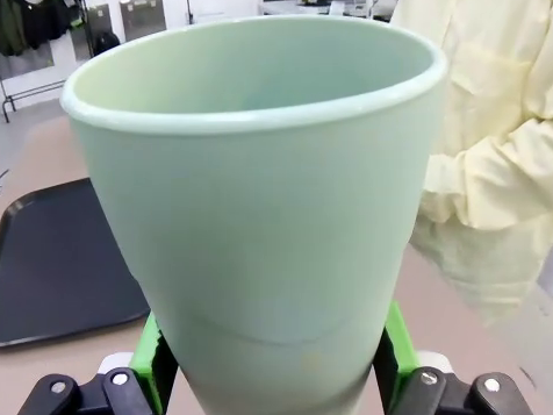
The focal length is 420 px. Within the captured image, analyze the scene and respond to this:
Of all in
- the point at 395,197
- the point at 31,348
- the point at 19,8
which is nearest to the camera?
the point at 395,197

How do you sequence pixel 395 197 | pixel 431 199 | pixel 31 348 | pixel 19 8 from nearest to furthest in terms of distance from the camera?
pixel 395 197, pixel 31 348, pixel 431 199, pixel 19 8

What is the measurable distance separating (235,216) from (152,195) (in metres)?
0.01

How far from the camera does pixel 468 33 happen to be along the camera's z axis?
55.9 cm

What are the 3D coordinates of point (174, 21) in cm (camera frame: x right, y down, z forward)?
(-101.4, -186.5, 387.6)

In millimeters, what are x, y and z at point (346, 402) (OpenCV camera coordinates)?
(21, 59, 118)

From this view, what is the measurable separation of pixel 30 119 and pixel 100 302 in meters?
3.64

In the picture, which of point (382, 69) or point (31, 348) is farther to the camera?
point (31, 348)

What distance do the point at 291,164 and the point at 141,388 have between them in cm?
7.2

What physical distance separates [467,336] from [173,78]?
1.238 ft

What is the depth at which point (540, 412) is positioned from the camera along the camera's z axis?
29.0 cm

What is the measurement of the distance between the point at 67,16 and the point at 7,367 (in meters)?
3.50

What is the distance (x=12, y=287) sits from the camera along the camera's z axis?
458mm

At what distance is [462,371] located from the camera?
0.34 meters

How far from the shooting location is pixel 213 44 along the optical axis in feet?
0.36

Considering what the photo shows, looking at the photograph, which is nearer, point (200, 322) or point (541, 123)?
point (200, 322)

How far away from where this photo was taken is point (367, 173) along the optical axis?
0.06 meters

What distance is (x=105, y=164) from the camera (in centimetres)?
6.3

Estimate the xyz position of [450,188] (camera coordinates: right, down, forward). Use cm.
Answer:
(26.4, -2.7, 60.6)

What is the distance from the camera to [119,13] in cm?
351.5

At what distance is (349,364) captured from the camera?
0.10 m

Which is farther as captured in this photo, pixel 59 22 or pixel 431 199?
pixel 59 22

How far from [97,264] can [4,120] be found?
12.782ft
